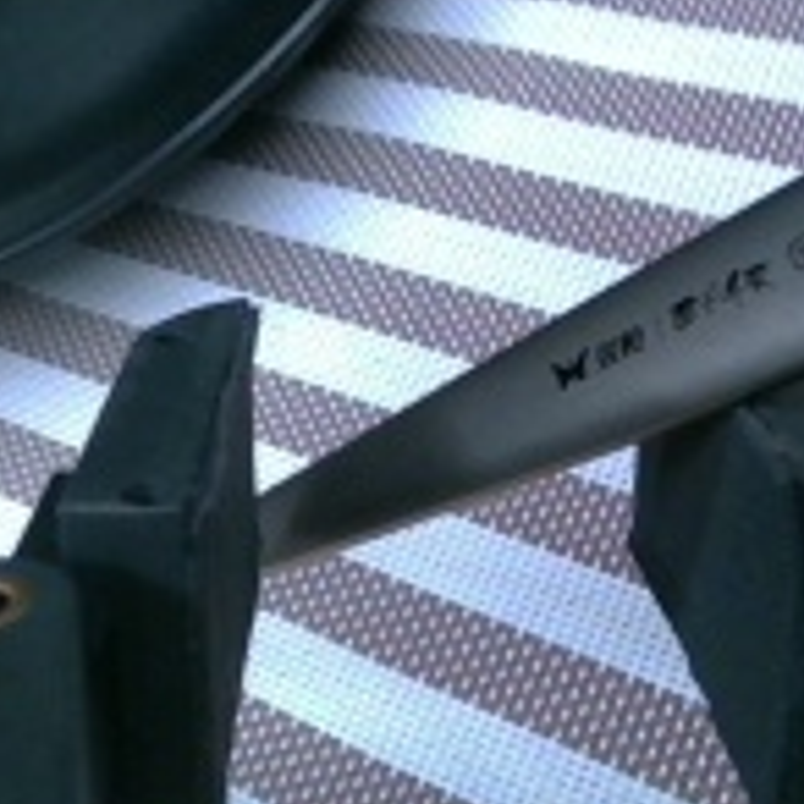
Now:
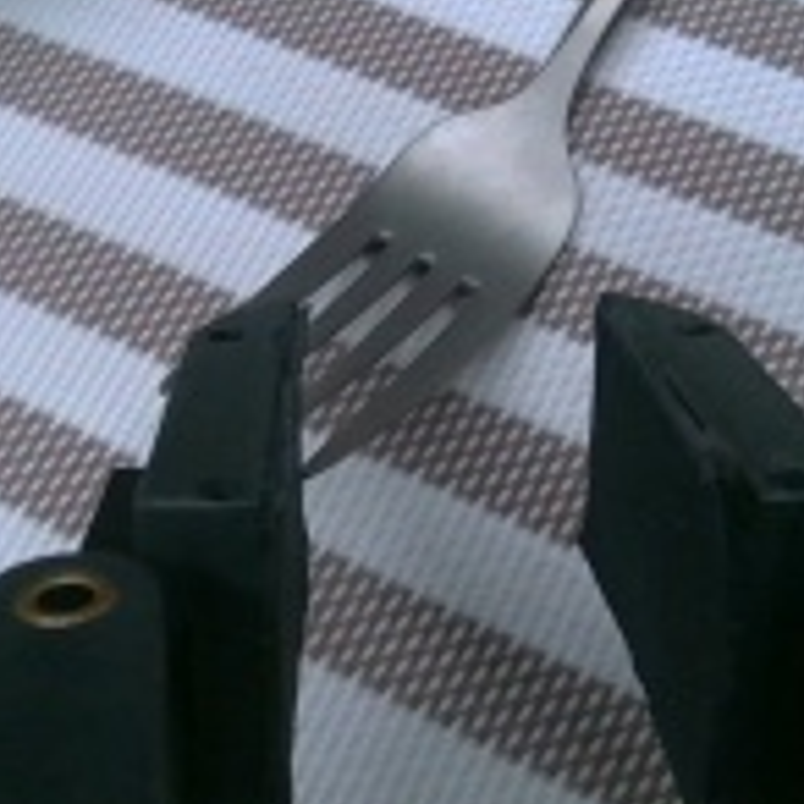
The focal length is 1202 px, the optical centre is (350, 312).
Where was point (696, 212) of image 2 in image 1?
hidden
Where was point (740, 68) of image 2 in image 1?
out of view
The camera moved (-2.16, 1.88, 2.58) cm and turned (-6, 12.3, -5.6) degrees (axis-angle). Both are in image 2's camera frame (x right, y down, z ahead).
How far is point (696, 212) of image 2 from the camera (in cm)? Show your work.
Same point in image 1: hidden, so can't triangulate
Depth by eye: about 14.4 cm
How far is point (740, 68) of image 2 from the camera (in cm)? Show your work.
Same point in image 1: out of view, so can't triangulate
Depth by eye: about 15.1 cm
